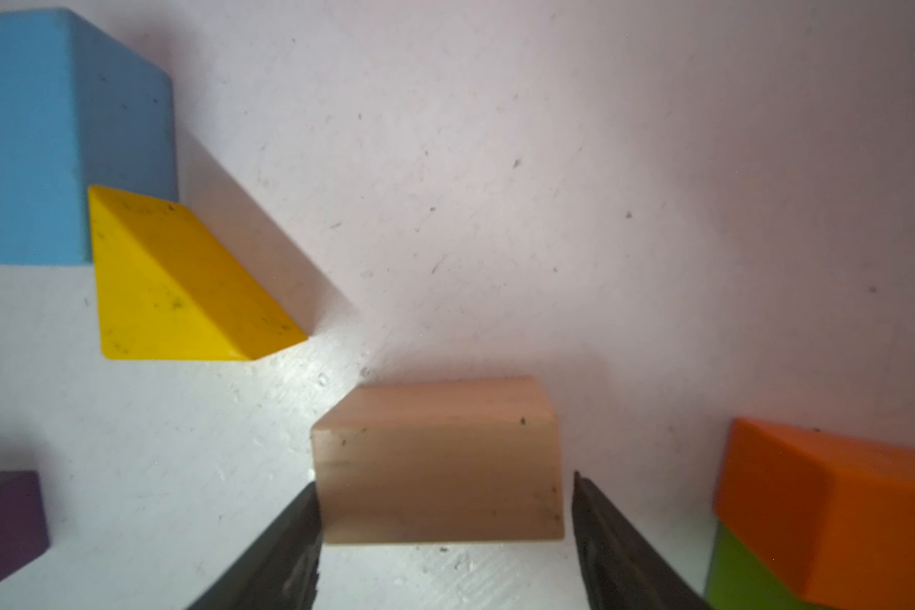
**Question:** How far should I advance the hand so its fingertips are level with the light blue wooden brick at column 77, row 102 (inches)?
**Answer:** Roughly 1.4 in.

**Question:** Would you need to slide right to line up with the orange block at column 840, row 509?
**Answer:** Yes.

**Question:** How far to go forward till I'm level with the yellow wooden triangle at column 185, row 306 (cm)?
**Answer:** Roughly 1.5 cm.

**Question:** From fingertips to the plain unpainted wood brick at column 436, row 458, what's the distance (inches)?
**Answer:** Roughly 0.9 in.

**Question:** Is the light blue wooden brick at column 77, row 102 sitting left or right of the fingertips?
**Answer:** Left.

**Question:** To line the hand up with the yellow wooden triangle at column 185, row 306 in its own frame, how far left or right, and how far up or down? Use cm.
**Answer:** Left by 6.9 cm and up by 4.8 cm.

